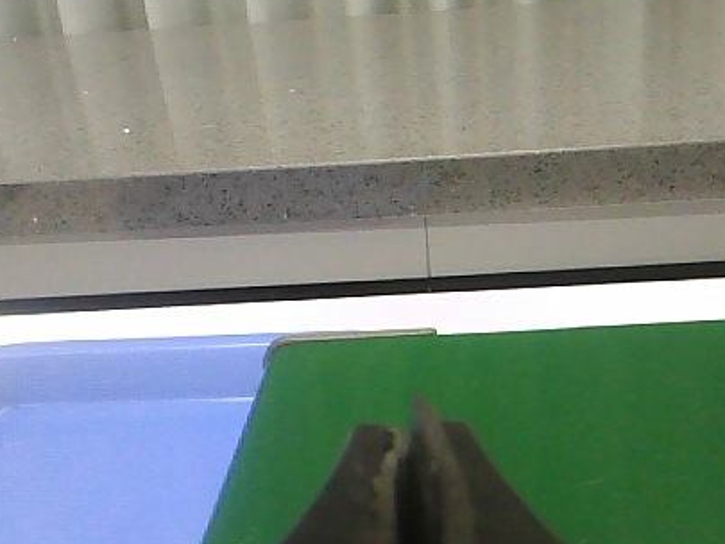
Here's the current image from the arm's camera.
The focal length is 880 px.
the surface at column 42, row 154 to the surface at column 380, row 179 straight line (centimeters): 25.1
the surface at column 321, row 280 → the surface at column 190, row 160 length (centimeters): 12.0
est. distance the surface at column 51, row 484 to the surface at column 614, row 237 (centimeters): 37.3
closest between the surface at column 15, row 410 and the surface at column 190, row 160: surface at column 15, row 410
